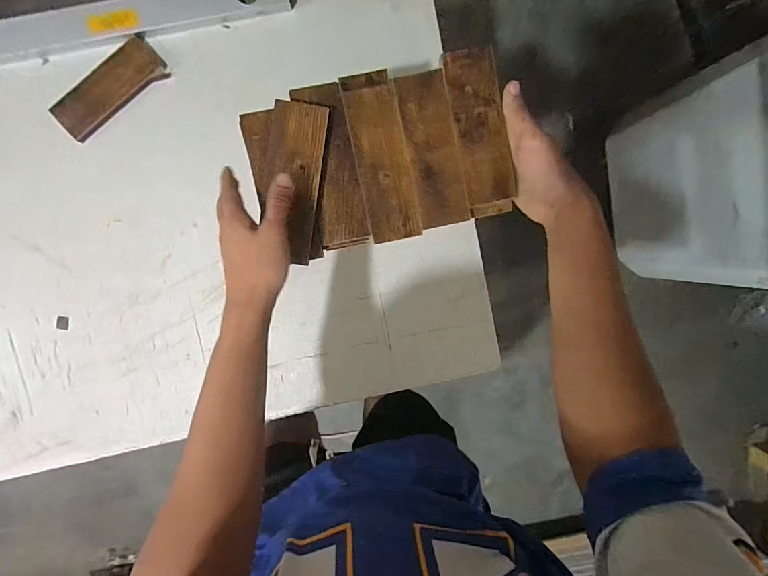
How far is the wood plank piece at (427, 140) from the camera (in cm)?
45.2
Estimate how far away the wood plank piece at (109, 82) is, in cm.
60.3
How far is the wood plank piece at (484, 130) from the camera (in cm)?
45.2
